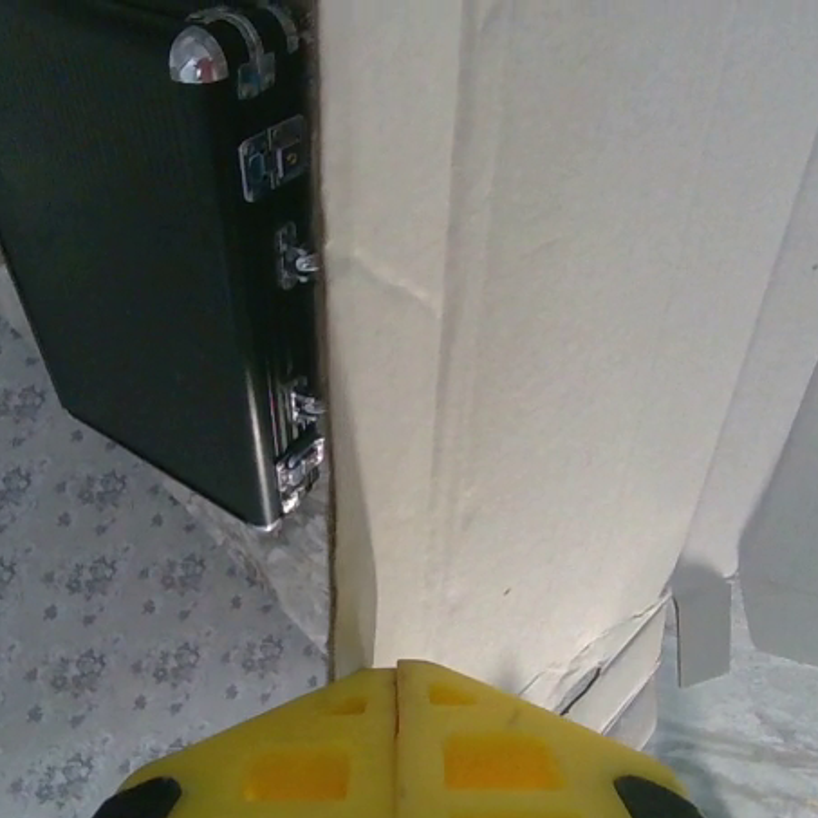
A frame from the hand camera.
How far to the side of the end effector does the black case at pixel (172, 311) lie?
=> It's 11.0 centimetres to the left.
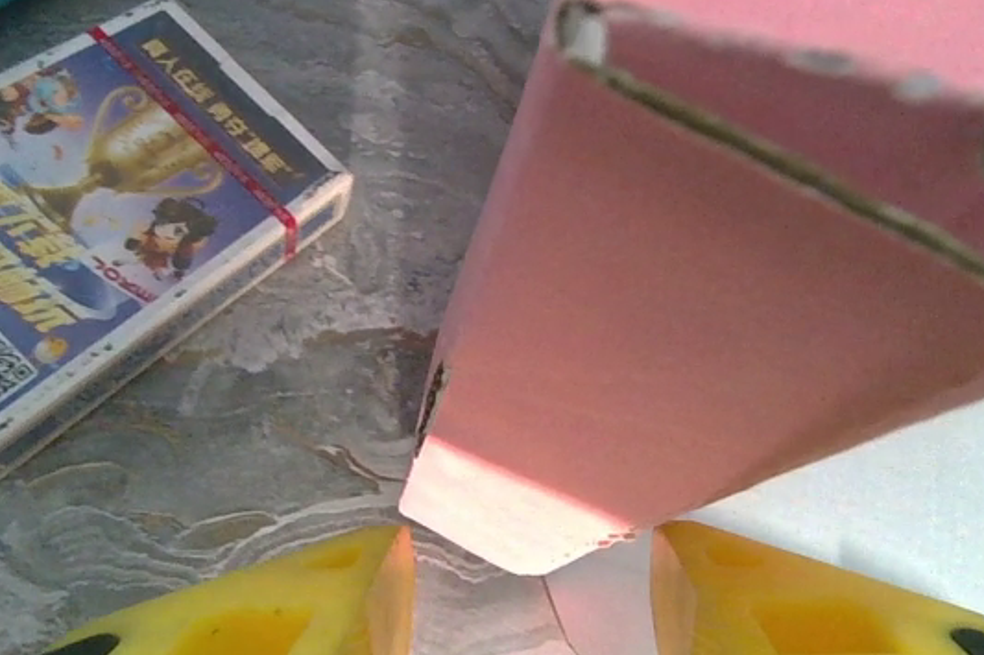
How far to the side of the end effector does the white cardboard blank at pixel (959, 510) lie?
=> It's 11.7 centimetres to the right.
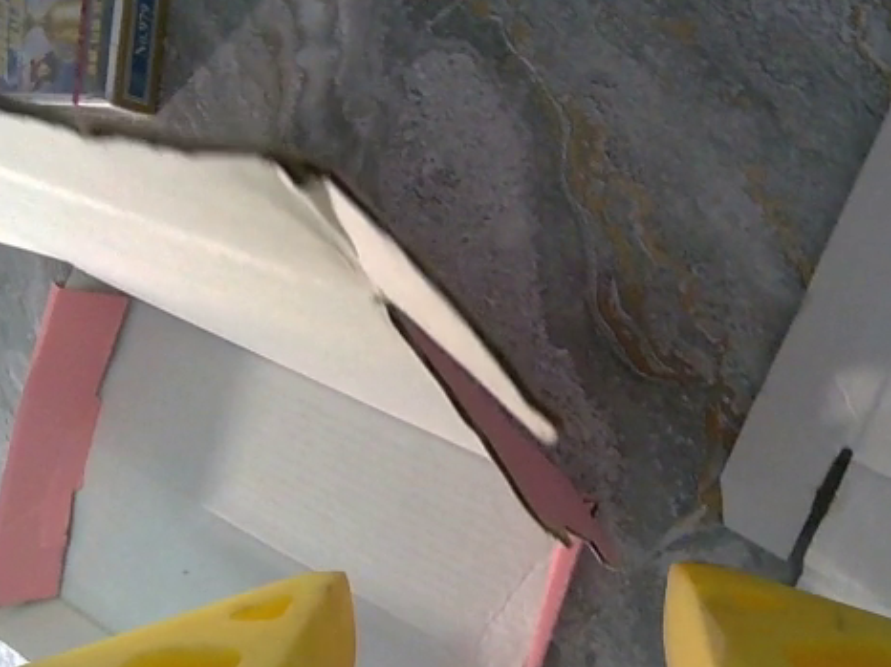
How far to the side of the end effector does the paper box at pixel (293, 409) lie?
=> It's 7.2 centimetres to the left.
